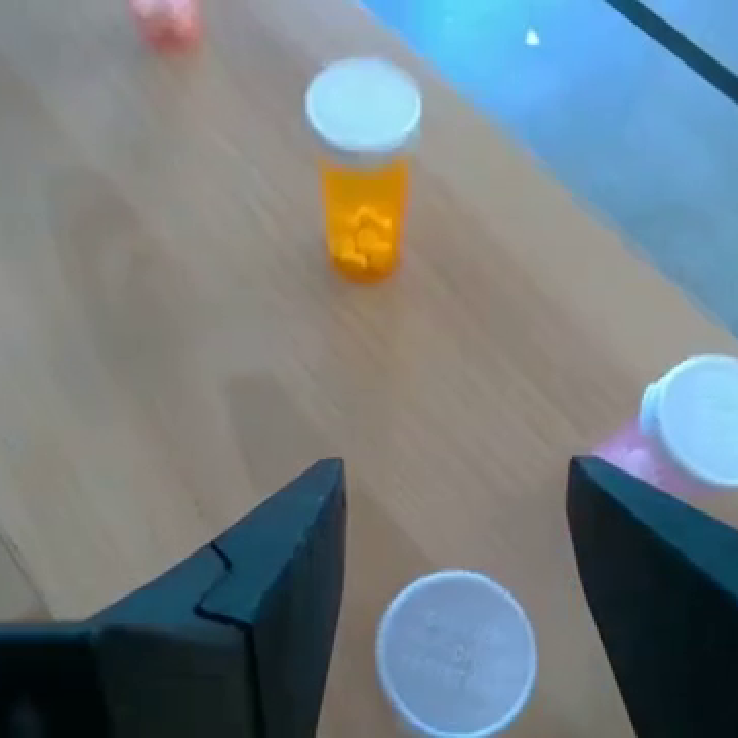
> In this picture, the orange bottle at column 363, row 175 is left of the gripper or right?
left
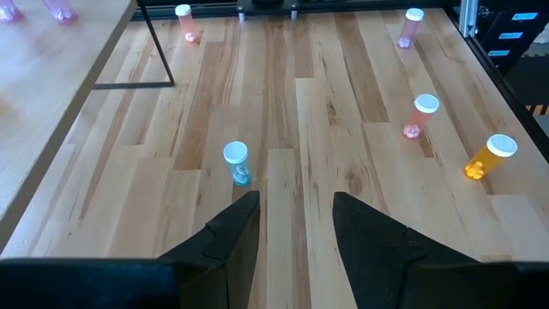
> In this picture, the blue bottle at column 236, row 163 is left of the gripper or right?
left
